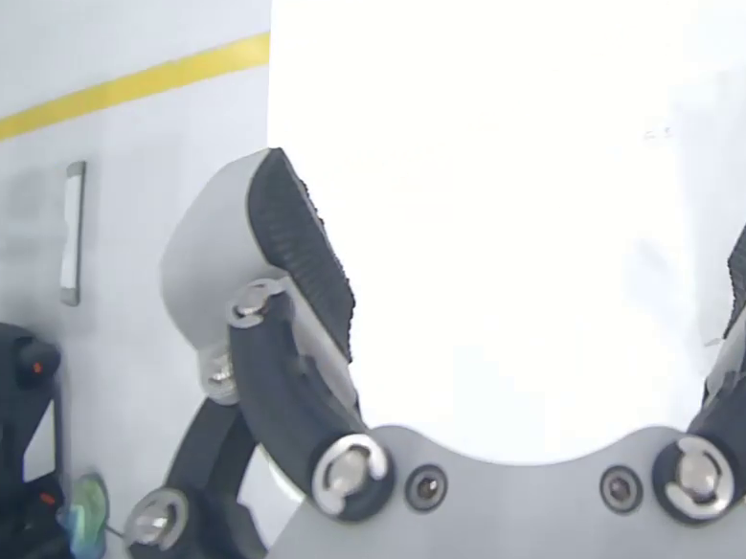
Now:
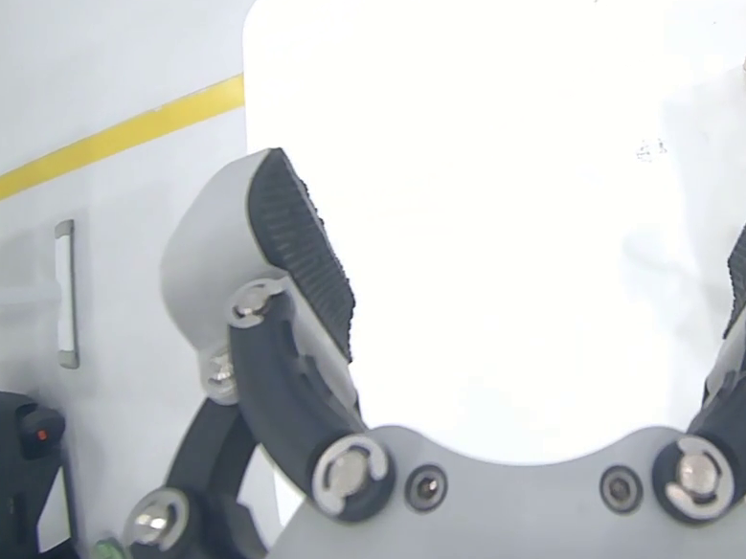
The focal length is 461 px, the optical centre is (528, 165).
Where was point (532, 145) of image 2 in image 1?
[543, 119]
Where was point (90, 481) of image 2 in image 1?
[80, 416]
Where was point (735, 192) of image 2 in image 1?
[734, 187]
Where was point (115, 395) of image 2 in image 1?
[112, 335]
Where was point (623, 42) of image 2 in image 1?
[641, 27]
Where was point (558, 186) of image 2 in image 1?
[564, 160]
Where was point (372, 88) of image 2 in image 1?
[392, 51]
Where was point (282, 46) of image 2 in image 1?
[308, 3]
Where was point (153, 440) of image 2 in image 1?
[145, 382]
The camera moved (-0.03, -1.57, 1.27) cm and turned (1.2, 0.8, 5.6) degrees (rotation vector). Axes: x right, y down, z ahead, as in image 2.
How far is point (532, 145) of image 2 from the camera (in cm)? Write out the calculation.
Match in image 1: (543, 119)
Lens distortion: small
Corrected for the turn = (543, 119) rotated by (-1.2, -0.8, -5.6) degrees = (532, 128)
Shift in y = 128 - 145 = -17 px
Pixels from centre = 128 - 165 = -37 px
Depth = (focal length · move down - pixels from centre · move ahead) / shift = (461 · (-1.57) - (-37) · 1.27) / (-17) = (-723.77 - (-46.99)) / (-17) = -676.78 / (-17) = 39.8 cm
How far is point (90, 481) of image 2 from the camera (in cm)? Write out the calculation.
Match in image 1: (80, 416)
Lens distortion: too large to triangulate
Depth by eye ≈ 128.3 cm
